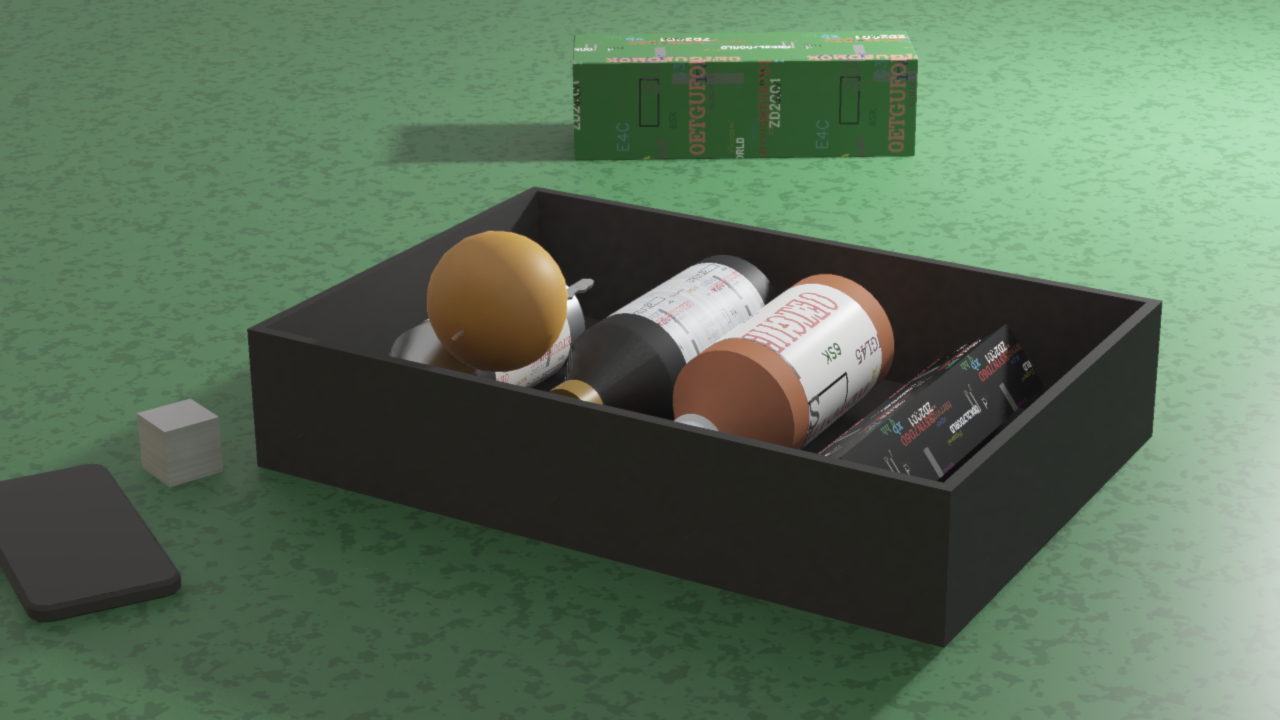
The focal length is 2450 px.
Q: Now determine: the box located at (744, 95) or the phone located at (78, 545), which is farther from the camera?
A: box
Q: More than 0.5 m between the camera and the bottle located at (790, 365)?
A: Yes
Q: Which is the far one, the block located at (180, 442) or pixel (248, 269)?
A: pixel (248, 269)
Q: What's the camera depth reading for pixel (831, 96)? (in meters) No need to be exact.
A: 1.7
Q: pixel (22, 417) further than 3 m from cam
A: No
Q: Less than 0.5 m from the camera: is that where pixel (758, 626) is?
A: No
